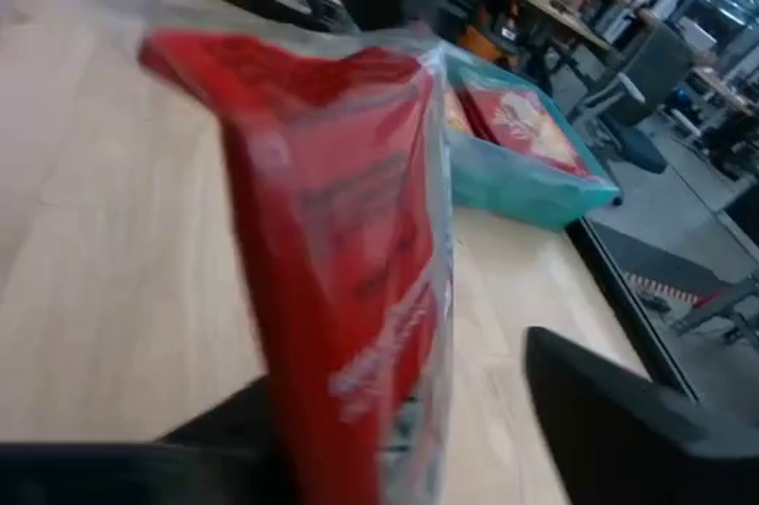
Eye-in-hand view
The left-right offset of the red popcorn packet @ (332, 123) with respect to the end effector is 1.7 cm to the left.
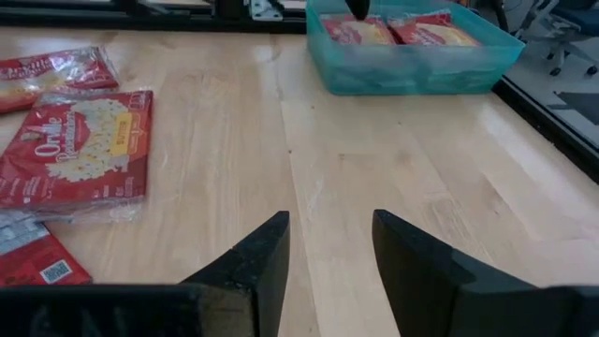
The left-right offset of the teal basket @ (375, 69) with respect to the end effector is 7.4 cm to the right.
